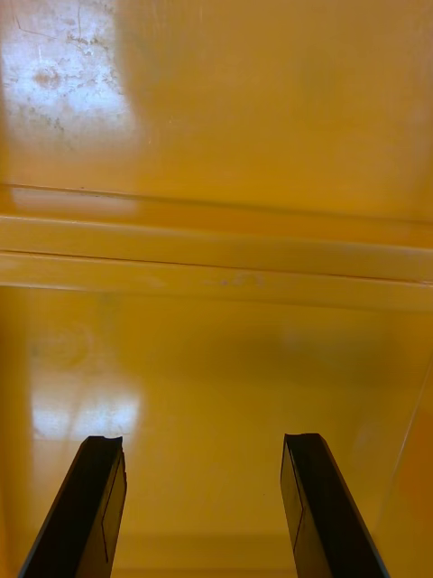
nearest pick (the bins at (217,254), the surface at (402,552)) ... the bins at (217,254)
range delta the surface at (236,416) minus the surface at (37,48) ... 75 mm
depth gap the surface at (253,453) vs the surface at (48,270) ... 116 mm
